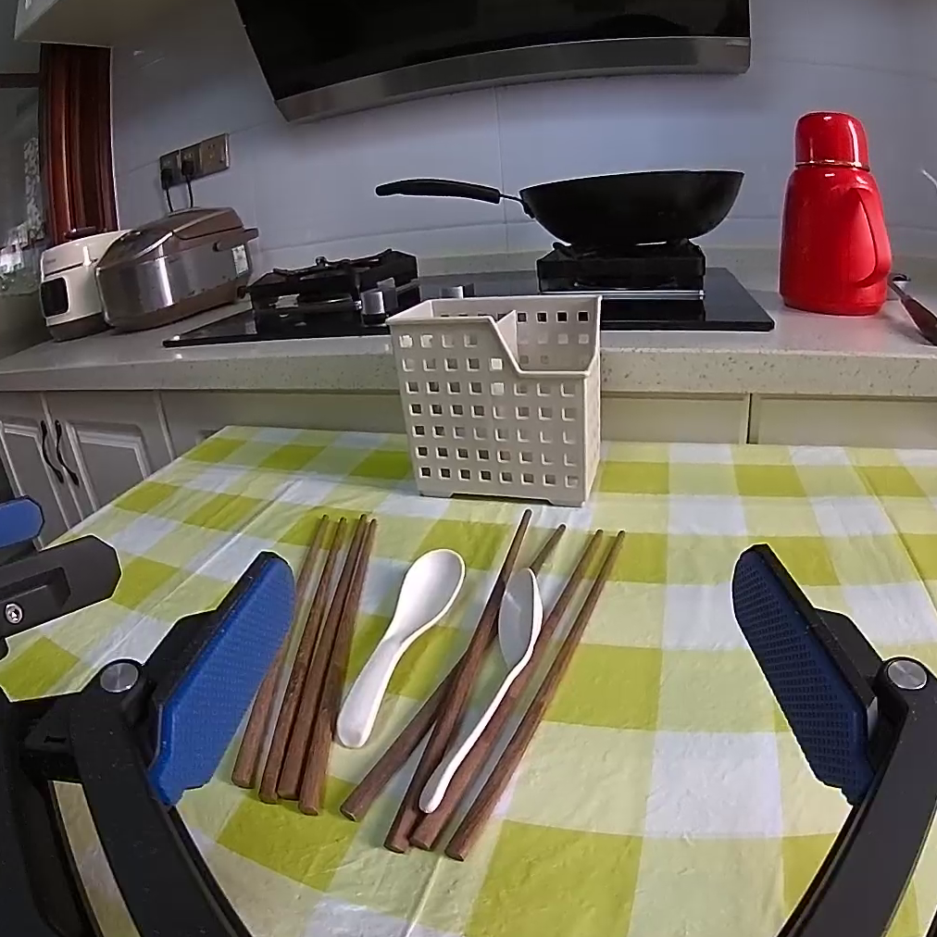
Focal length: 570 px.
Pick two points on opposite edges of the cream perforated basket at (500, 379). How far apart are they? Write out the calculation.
Real size ≈ 16.2 cm
Edge pixels: (494, 297), (494, 495)
Size in pixels = 495 - 297 = 198 px
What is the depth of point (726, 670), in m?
0.256
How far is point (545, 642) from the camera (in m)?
0.290
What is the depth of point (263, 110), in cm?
110.4
